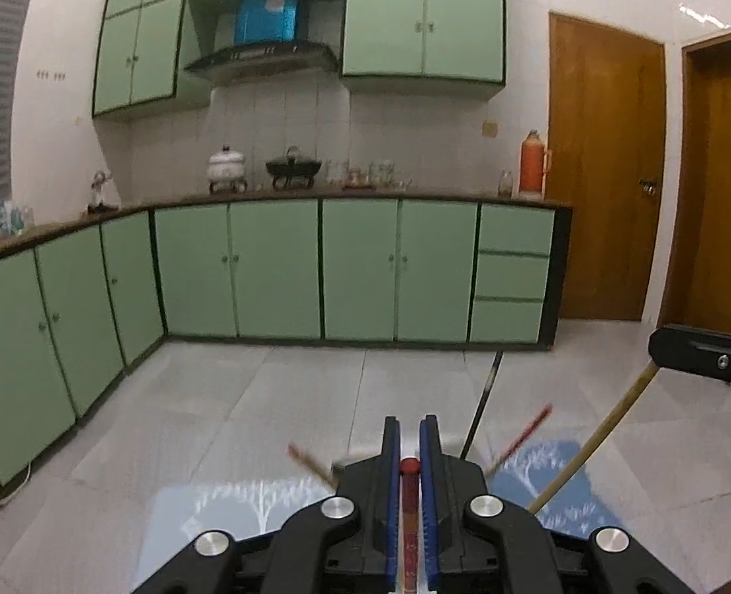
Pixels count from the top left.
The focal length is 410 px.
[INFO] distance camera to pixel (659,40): 179 cm
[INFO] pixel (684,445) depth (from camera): 114 cm
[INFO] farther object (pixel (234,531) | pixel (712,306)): pixel (712,306)
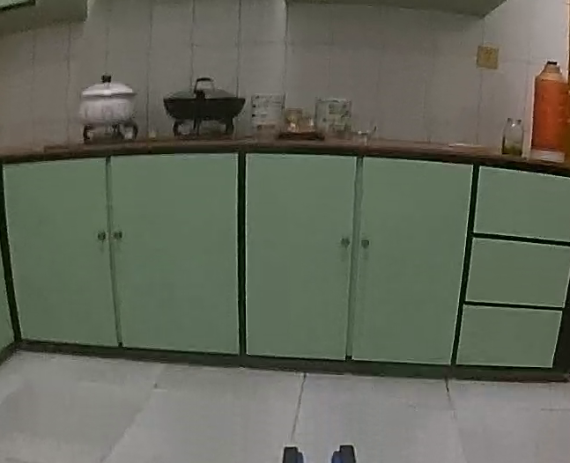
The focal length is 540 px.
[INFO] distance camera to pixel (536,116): 171 cm
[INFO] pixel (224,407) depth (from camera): 160 cm
